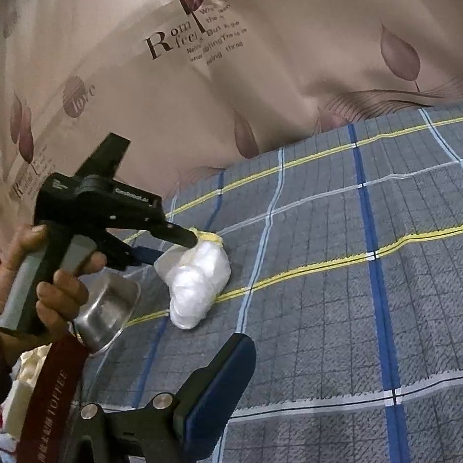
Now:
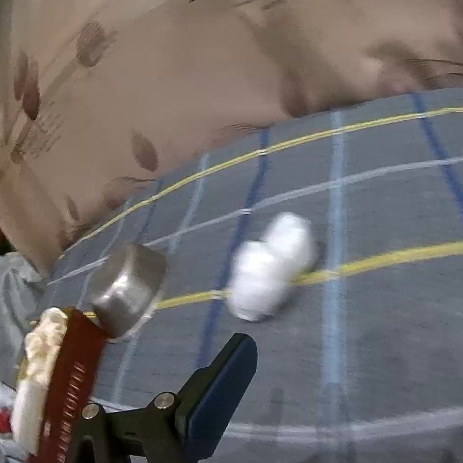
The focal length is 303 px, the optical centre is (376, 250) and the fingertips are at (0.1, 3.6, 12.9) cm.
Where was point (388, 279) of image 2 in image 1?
[284, 291]
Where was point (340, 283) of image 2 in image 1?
[249, 296]
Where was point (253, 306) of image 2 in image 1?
[185, 318]
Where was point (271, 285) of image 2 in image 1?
[197, 301]
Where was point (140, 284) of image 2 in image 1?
[115, 306]
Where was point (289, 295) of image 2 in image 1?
[211, 307]
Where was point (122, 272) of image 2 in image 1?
[100, 296]
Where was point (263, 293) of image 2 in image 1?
[192, 307]
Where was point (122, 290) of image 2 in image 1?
[100, 311]
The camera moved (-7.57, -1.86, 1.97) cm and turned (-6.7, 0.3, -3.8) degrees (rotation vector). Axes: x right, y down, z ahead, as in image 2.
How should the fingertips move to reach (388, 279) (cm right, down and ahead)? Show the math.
Match in image 1: (284, 291)
Lens distortion: small
Corrected for the turn = (284, 291) rotated by (6.7, -0.3, 3.8) degrees = (282, 249)
Shift in x = 282 - 388 = -106 px
Pixels from centre = 282 - 376 = -94 px
Depth = (focal length * move right - pixels from centre * move ahead) / shift = (303 * (-7.57) - (-94) * 1.97) / (-106) = (-2293.71 - (-185.18)) / (-106) = -2108.53 / (-106) = 19.9 cm
Right of the camera = (x - centre x) * depth / focal length = (388 - 376) * 19.9 / 303 = 0.8 cm
Down from the camera = (y - centre y) * depth / focal length = (279 - 250) * 19.9 / 303 = 1.9 cm
Offset = (right, down, depth) - fingertips = (0.8, 1.9, 19.9) - (0.1, 3.6, 12.9) = (0.7, -1.7, 7.0) cm
Is that point where the fingertips would close? no
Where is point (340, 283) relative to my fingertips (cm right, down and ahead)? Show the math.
Match in image 1: (249, 296)
Lens distortion: too large to triangulate
Depth by eye ≈ 20.5 cm
Right of the camera = (x - centre x) * depth / focal length = (340 - 376) * 20.5 / 303 = -2.4 cm
Down from the camera = (y - centre y) * depth / focal length = (283 - 250) * 20.5 / 303 = 2.2 cm
Offset = (right, down, depth) - fingertips = (-2.4, 2.2, 20.5) - (0.1, 3.6, 12.9) = (-2.5, -1.4, 7.6) cm
Is that point where the fingertips would close? no
